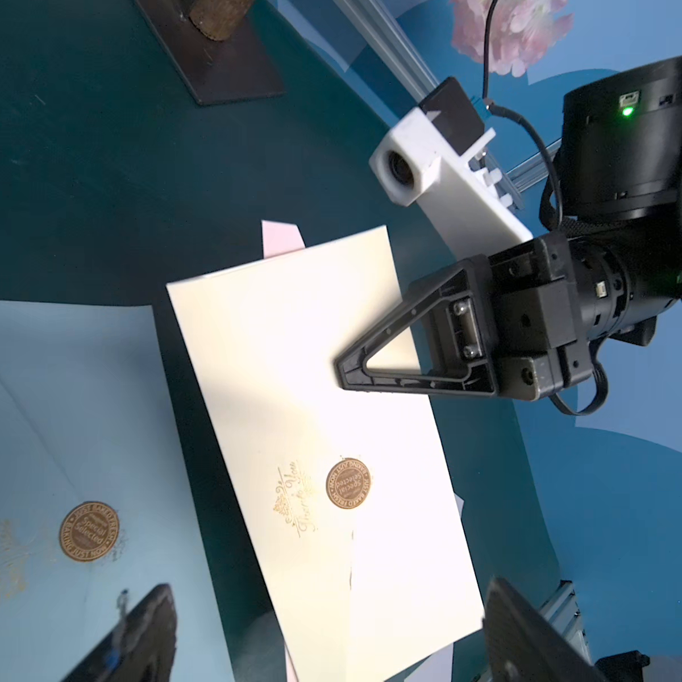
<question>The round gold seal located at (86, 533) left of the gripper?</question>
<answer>Yes.</answer>
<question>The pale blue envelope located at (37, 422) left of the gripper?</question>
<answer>Yes.</answer>
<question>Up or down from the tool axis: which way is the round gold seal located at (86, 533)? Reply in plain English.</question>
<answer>It's down.</answer>
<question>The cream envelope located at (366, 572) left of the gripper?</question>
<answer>No.</answer>
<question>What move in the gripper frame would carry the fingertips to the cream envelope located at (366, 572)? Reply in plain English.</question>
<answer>Move 0.7 inches to the right, 3.3 inches down and 2.7 inches forward.</answer>
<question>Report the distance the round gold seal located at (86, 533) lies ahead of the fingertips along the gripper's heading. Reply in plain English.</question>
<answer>2.7 inches along the approach axis.</answer>
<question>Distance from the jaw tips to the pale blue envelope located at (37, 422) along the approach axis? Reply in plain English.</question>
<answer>The pale blue envelope located at (37, 422): 3.4 inches.</answer>
